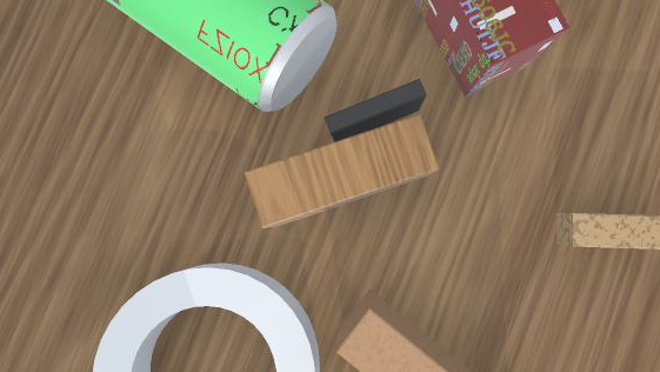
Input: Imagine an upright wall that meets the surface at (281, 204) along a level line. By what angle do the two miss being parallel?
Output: 90 degrees.
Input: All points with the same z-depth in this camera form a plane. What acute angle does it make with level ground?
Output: 5 degrees.
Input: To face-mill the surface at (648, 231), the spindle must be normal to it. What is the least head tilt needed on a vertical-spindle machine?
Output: 0 degrees.
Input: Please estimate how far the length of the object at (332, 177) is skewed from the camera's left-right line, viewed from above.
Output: 18 degrees.
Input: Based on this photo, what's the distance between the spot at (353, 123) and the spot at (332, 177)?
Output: 3.1 cm.
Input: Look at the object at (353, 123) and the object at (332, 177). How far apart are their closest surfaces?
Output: 0.6 cm.
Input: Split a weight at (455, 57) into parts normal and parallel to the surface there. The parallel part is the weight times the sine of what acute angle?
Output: 90 degrees.
